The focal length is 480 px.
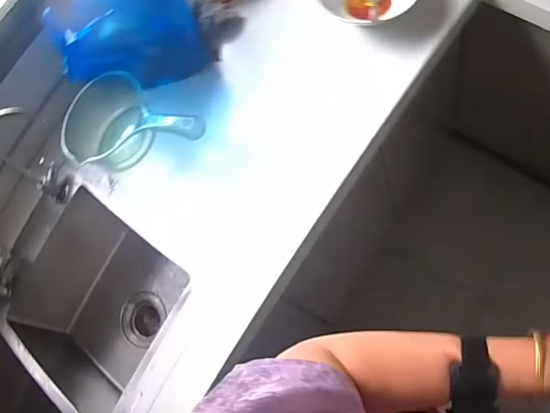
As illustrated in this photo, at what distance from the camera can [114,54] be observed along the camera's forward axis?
804 mm

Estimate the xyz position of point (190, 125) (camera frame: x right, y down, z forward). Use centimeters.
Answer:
(-12.8, -11.7, 70.0)

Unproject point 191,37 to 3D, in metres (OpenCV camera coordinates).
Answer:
(-0.165, -0.301, 0.829)

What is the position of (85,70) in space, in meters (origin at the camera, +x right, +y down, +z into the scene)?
(-0.355, -0.235, 0.796)

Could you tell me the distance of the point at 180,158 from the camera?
869mm

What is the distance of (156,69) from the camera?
0.835 m

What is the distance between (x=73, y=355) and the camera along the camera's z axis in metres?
0.955

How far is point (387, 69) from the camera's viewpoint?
0.743 metres

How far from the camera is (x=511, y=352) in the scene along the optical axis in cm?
32.3

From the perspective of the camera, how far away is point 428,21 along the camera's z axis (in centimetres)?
75.2

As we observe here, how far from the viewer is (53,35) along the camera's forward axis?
2.564ft

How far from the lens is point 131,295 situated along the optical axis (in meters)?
0.970
